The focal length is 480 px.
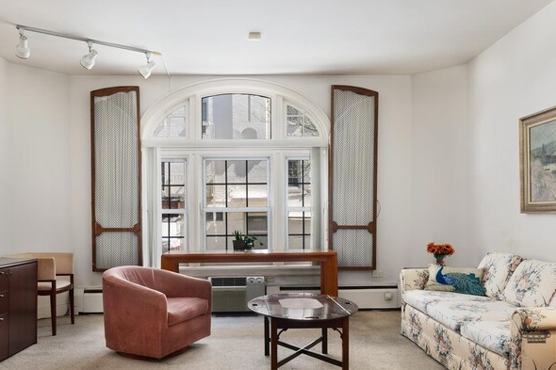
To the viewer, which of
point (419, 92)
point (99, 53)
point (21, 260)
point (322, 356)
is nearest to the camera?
point (322, 356)

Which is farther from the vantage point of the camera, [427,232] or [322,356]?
[427,232]

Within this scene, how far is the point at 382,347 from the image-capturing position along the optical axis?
13.8 feet

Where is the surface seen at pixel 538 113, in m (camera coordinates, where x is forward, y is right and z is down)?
(4.17, 2.21, -0.60)

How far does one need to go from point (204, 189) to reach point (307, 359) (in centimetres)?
295

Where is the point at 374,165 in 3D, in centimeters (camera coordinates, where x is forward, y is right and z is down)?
(598, 119, -23)

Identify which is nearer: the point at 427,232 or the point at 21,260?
the point at 21,260

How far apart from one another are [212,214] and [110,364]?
2725mm

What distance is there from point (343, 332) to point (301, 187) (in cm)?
310

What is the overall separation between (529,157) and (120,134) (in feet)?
14.7

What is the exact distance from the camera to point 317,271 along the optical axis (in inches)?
232

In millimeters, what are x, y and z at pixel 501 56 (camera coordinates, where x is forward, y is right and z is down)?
(4877, 2202, -1257)

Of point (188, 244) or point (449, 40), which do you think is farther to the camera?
point (188, 244)

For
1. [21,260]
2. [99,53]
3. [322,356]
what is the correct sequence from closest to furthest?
[322,356], [21,260], [99,53]

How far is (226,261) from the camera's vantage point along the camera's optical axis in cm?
548

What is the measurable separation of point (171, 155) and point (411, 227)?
124 inches

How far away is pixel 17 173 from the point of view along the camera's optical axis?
5.46 m

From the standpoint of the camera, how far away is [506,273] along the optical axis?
14.0ft

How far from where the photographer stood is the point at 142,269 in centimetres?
462

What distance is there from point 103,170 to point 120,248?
38.2 inches

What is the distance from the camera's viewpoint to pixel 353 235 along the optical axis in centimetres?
594

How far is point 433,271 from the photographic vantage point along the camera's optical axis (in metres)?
4.73

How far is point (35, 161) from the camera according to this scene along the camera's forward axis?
565 centimetres
